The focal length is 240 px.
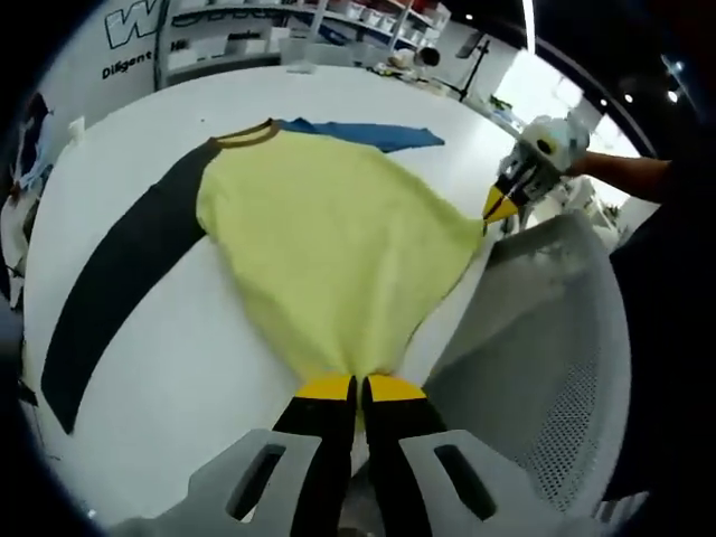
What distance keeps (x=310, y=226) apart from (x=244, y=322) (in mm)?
125

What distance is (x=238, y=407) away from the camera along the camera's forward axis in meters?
0.14

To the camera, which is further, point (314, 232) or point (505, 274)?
point (505, 274)

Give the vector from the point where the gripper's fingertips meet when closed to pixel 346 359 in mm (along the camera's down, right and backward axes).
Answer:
(19, -10, -47)

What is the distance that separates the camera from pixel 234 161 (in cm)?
28.2

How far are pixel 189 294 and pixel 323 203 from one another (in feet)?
0.61

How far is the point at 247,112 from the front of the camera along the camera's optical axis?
0.40m

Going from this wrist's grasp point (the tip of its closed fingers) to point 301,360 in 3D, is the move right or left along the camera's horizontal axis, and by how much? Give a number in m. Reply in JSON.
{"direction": "left", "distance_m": 0.044}

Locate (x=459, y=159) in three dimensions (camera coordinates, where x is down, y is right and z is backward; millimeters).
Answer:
(-277, 246, -526)

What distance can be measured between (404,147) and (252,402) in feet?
1.67

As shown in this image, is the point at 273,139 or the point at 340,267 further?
the point at 273,139

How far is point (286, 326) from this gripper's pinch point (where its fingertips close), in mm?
80

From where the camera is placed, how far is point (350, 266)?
0.778 feet

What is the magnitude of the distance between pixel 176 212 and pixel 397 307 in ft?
0.88

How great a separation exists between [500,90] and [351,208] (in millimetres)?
6007

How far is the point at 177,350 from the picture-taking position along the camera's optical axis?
0.464ft

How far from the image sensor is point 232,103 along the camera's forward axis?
41.8 cm

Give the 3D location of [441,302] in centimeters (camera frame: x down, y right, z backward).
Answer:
(3.8, 8.6, -24.9)

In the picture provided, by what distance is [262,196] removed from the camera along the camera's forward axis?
25.7cm

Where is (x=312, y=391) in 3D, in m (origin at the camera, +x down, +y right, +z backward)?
(0.053, -0.022, -0.091)

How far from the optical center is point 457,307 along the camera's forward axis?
25.1 cm

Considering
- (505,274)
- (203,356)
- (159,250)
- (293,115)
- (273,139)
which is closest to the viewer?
(203,356)

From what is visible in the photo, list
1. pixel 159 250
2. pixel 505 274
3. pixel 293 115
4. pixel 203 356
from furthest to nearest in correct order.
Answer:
pixel 293 115
pixel 505 274
pixel 159 250
pixel 203 356

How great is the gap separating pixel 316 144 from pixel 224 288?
0.950ft

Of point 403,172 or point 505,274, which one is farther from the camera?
point 403,172

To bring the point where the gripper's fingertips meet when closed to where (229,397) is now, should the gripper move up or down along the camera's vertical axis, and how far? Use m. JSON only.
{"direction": "down", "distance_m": 0.047}

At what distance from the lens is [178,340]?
0.480 feet
